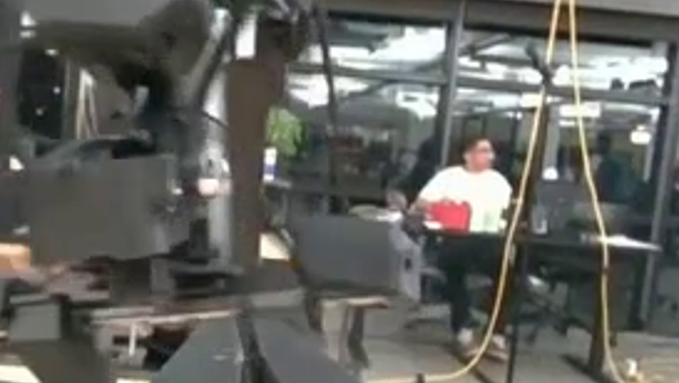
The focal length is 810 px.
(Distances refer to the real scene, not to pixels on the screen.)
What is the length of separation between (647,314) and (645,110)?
112.5cm

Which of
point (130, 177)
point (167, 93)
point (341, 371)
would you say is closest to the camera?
point (341, 371)

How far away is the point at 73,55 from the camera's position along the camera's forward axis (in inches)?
10.80

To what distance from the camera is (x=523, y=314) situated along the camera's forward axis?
13.581 feet

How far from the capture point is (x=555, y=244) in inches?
153.88

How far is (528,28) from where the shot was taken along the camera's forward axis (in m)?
4.50

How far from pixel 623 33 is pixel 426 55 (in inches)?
41.96

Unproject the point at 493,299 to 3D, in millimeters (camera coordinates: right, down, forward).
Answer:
(692, 505, 3932)

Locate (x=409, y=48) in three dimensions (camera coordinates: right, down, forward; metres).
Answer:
(0.343, -0.751, 4.441)

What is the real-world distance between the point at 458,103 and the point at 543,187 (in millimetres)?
672

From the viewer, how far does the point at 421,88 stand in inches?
175.69

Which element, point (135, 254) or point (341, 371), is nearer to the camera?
point (341, 371)

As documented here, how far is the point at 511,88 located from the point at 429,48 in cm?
48.1

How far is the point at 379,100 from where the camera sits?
4443 millimetres

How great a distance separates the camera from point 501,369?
3999mm

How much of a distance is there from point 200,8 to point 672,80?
4.83 metres

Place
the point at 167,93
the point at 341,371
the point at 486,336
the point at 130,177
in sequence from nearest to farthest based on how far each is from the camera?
the point at 341,371
the point at 130,177
the point at 167,93
the point at 486,336

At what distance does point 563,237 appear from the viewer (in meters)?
3.94

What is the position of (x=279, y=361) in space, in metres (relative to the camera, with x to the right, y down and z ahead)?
(-0.007, 0.019, 0.091)

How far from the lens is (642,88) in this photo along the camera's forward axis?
4730mm

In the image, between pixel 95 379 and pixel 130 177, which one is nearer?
pixel 130 177

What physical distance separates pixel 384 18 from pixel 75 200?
167.28 inches

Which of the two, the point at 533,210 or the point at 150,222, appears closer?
the point at 150,222
